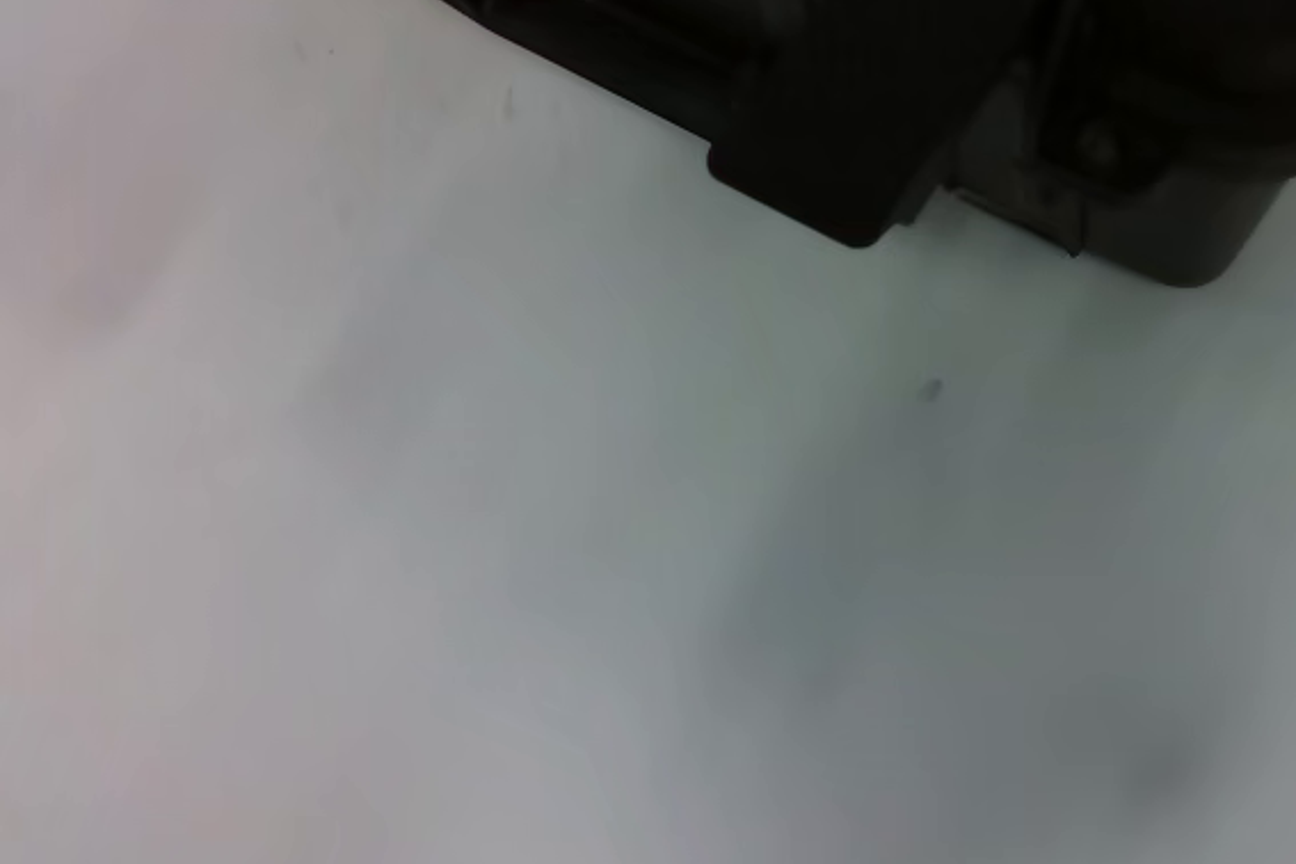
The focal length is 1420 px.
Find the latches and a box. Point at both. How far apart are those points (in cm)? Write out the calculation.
Latches: at (837, 138), depth ≈ 17.5 cm
Box: at (1146, 69), depth ≈ 19.2 cm
Gap in the image plane ≈ 4.4 cm
Depth gap = 19.2 − 17.5 = 1.7 cm
Straight-line distance = √(gap in the image plane² + depth gap²) = √(4.4² + 1.7²) = 4.7 cm
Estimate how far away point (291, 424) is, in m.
0.306
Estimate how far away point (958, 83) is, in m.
0.178
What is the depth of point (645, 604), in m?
0.291
